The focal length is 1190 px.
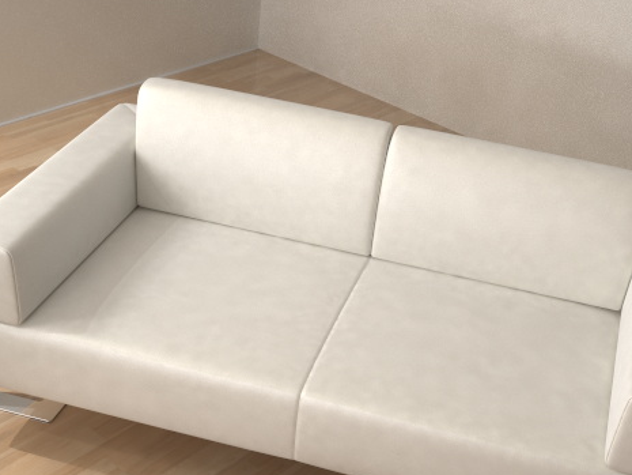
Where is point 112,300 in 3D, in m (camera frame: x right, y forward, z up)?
(-0.50, 3.06, -0.14)

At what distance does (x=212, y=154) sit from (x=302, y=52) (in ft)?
7.33

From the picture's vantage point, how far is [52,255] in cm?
305

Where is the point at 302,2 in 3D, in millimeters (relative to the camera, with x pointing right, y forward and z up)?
(-69, 5375, 1065)

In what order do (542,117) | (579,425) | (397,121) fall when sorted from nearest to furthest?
(579,425) < (542,117) < (397,121)

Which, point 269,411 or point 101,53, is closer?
point 269,411

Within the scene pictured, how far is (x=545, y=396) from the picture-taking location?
9.31ft

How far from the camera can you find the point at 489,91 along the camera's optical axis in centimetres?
482

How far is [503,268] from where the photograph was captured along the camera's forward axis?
3.21m

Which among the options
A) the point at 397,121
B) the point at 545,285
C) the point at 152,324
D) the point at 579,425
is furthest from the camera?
the point at 397,121

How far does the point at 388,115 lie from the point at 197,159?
1892mm

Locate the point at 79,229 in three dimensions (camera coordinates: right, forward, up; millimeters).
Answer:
(-603, 3168, 28)

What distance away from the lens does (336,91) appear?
5.29 m

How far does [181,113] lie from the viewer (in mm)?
3355

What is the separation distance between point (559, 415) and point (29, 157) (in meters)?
2.48

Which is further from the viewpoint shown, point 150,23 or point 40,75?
point 150,23

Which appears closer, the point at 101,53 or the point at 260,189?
the point at 260,189

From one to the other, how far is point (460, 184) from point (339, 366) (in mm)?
613

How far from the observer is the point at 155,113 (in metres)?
3.37

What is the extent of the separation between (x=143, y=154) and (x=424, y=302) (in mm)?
902

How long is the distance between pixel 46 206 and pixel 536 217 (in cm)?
125

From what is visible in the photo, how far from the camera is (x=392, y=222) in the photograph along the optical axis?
128 inches

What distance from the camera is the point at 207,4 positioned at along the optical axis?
530 centimetres
